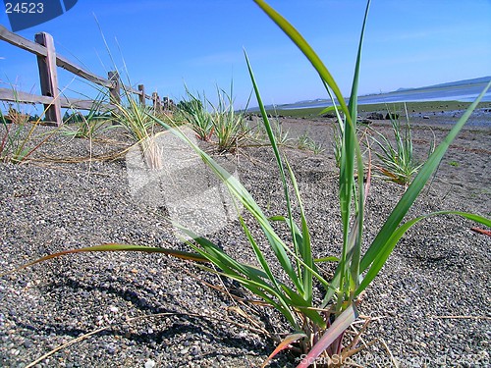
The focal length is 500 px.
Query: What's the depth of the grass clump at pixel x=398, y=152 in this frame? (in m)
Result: approx. 2.25 metres
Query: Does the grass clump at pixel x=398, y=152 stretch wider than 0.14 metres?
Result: yes
